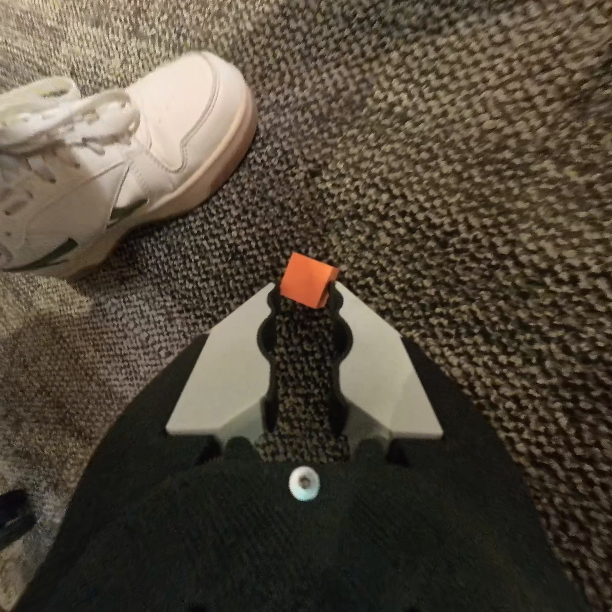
Q1. between the point at (116, 402) and the point at (321, 121) which is further from camera
Tell me briefly.
A1. The point at (116, 402) lies farther out.

Q2. In this picture, how far from the camera is the point at (133, 31)? Tell me briefly.
A2. I'd estimate 266mm.

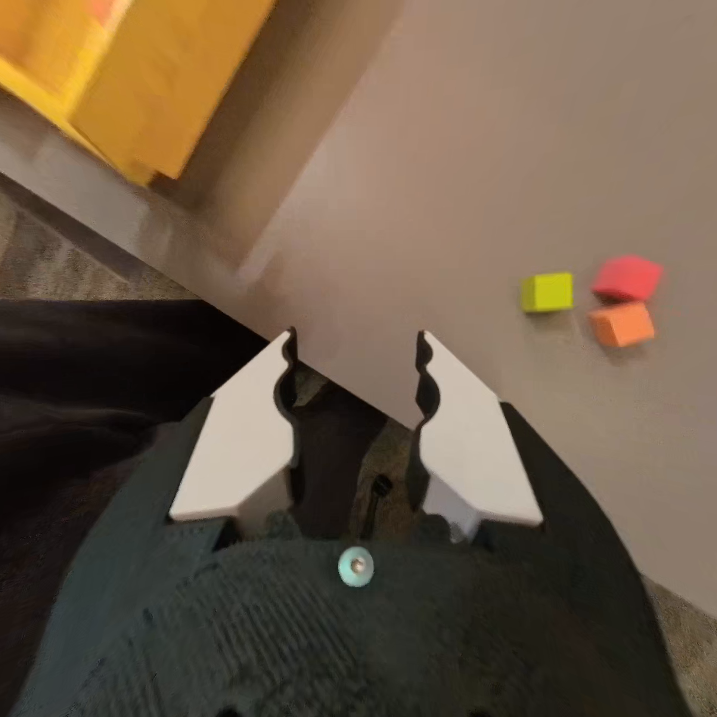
Q3. between the point at (43, 597) and the point at (386, 483) which is further from camera
Tell me briefly.
A3. The point at (386, 483) lies farther out.

Q4. In this picture, how far from the camera is the point at (542, 481)? Tell me briefly.
A4. I'd estimate 68mm.

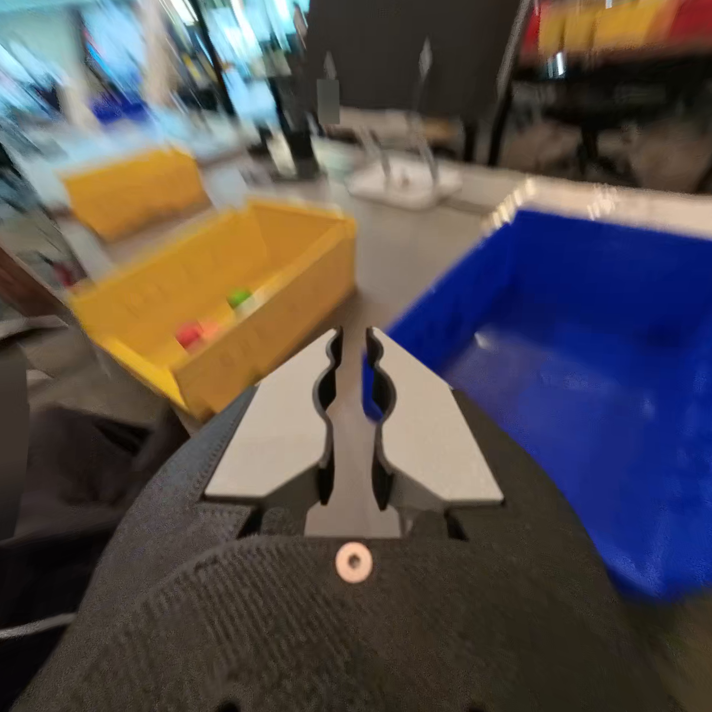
Q5. between the point at (58, 467) and the point at (247, 49) which is further from camera
Tell me briefly.
A5. The point at (247, 49) lies farther out.

Q6. In this picture, how far from the camera is the point at (13, 109)? Tell me briefly.
A6. I'd estimate 3125mm.

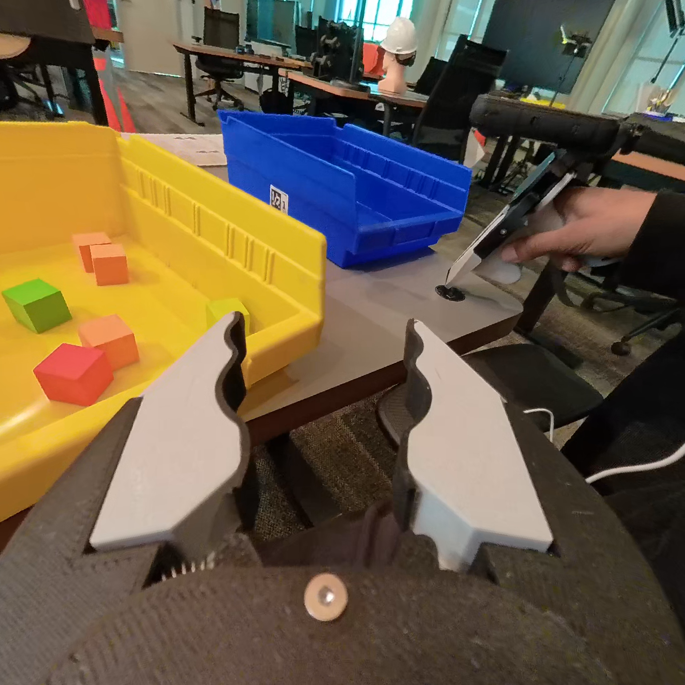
Q7. between the point at (183, 633) and the point at (388, 250) which is further from camera
Tell me briefly.
A7. The point at (388, 250) lies farther out.

Q8. In this picture, how far from the camera is the point at (349, 155)? Tell me briefly.
A8. I'd estimate 602mm.

